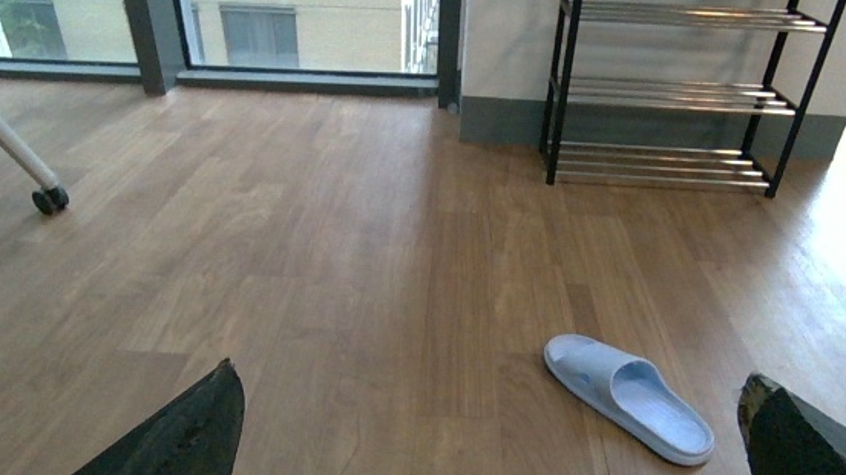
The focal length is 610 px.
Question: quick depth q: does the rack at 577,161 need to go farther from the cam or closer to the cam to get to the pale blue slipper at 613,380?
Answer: Closer.

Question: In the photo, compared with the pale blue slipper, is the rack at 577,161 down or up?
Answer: Up.

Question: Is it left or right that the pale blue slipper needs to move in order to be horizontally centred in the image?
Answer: Left.

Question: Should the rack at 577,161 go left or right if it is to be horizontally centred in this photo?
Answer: Left.

